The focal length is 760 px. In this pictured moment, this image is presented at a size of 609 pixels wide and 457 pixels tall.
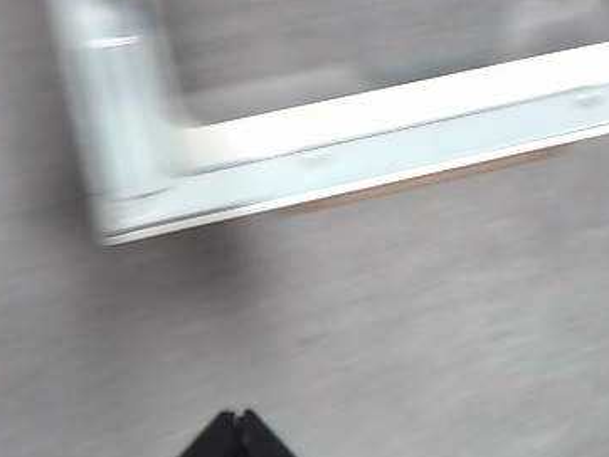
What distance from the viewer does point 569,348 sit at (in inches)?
13.74

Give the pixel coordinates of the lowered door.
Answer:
(394, 63)

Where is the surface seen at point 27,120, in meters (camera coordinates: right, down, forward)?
(-0.127, -0.050, 0.345)

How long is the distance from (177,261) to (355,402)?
3.88 inches

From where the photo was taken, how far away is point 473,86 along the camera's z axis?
341 mm

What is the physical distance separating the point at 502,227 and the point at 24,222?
0.714 feet

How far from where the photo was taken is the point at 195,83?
36.7cm

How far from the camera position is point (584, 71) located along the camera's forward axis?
35.4 centimetres

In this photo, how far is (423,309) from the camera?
344mm

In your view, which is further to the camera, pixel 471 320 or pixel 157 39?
pixel 157 39

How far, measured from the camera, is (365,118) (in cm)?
32.5

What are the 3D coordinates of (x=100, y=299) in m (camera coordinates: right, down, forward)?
(-0.088, 0.031, 0.321)

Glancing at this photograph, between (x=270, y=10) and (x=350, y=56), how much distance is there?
46mm

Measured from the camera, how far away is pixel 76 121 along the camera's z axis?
0.35 m

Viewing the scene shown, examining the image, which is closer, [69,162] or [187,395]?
[187,395]

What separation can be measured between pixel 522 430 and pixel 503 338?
0.133ft

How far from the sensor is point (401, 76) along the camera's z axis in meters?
0.39

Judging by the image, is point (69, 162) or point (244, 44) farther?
point (244, 44)
